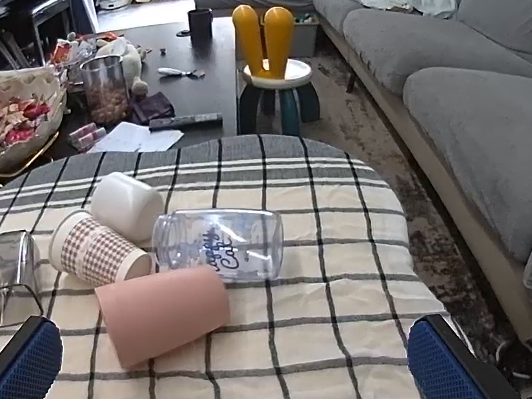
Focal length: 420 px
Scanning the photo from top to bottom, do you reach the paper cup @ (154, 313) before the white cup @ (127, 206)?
no
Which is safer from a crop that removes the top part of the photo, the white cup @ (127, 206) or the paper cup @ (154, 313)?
the paper cup
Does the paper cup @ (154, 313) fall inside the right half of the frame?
no
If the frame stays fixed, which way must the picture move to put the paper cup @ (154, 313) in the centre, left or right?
right
